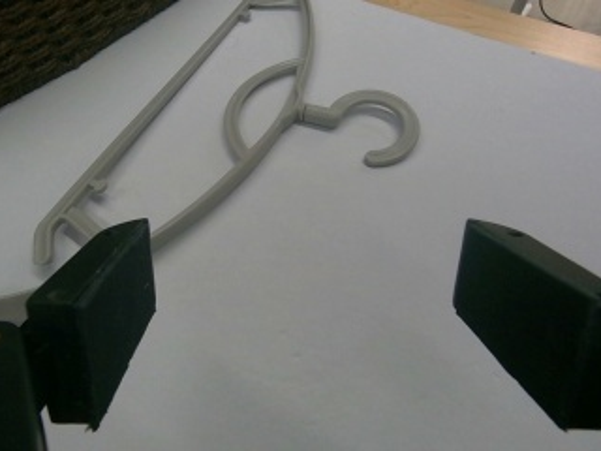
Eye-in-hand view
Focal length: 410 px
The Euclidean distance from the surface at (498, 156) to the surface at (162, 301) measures 23.9 cm.
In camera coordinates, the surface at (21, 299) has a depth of 20.4 cm.
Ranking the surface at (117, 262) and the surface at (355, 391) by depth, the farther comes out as the surface at (355, 391).
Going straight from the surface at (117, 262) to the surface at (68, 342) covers 1.8 cm.
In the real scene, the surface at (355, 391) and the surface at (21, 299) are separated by 17.9 cm, point to point.
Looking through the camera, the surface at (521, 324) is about 8.5 cm away.
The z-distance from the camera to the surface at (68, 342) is 6.4 cm.
